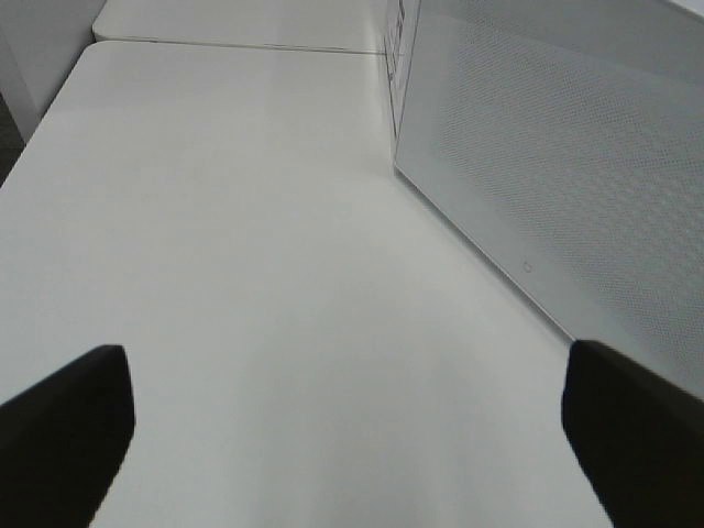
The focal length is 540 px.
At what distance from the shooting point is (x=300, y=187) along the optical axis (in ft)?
1.677

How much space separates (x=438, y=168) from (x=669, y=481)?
1.303 feet

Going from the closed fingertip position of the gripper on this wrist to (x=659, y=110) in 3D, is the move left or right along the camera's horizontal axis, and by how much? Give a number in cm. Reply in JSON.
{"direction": "right", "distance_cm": 16.0}

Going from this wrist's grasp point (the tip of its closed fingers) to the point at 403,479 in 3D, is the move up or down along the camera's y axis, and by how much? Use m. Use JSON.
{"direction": "down", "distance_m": 0.115}

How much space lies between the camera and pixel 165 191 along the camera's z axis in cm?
49.7

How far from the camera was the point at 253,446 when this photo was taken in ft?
1.127

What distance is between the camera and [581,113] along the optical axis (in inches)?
12.79

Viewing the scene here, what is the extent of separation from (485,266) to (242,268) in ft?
0.664

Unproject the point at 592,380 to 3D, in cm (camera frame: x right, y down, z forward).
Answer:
(4.8, 2.8, 10.9)

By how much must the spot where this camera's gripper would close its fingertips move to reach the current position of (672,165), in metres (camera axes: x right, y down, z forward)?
(0.169, -0.071, 0.167)

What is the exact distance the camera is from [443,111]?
0.436 meters

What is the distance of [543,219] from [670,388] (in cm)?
30.0

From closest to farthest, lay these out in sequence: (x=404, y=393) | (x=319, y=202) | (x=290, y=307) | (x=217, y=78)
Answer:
(x=404, y=393) → (x=290, y=307) → (x=319, y=202) → (x=217, y=78)

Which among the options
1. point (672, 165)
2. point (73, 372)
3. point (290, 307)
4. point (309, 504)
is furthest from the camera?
point (290, 307)

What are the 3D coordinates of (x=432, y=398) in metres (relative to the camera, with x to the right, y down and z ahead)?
(0.057, 0.109, 0.373)

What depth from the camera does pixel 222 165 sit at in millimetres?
526

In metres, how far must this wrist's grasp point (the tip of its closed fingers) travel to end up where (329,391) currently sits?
0.262

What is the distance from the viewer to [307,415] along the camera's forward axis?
0.359 m

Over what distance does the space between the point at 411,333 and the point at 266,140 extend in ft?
0.860

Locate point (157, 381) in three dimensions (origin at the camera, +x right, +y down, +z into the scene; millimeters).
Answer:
(-130, 95, 369)

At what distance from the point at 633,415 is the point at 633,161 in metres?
0.248

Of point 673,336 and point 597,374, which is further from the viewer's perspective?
point 673,336

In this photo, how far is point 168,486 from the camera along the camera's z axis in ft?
1.064

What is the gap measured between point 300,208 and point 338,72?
0.232 metres

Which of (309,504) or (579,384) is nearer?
(579,384)

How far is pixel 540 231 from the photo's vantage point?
0.390 m

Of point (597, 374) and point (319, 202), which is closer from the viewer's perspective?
point (597, 374)
